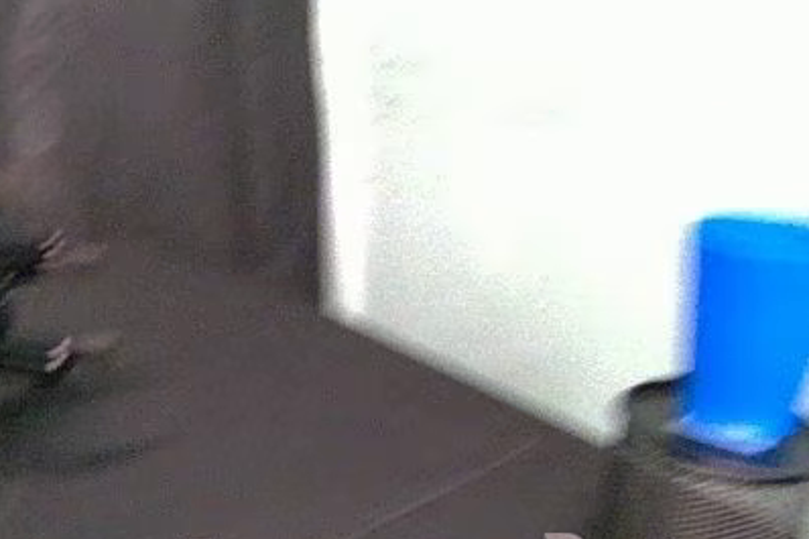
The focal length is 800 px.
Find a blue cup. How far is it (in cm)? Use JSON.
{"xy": [771, 275], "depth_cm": 29.0}
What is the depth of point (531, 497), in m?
0.450
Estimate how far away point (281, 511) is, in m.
0.437
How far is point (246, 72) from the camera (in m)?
0.936
